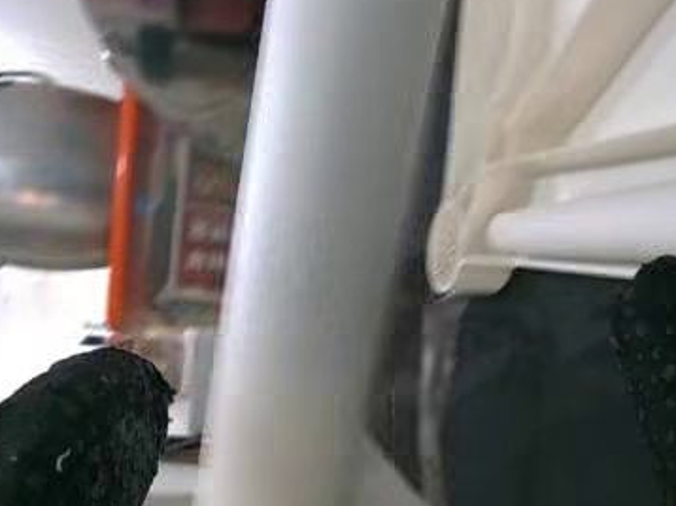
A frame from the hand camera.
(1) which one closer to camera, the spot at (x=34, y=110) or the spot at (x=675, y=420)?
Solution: The spot at (x=675, y=420)
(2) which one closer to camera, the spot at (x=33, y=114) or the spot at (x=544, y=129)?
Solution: The spot at (x=544, y=129)
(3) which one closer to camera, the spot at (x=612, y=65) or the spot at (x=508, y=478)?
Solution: The spot at (x=612, y=65)
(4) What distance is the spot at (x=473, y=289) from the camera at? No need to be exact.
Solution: 18 in
